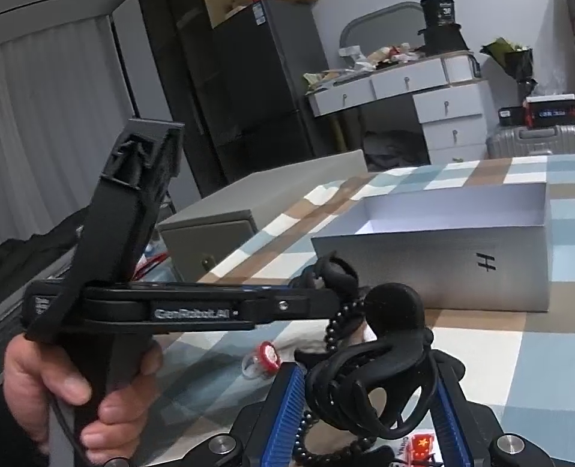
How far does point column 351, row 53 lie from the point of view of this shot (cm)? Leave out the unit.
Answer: 190.8
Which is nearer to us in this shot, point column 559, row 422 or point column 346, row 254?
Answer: point column 559, row 422
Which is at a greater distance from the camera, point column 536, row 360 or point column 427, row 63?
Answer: point column 427, row 63
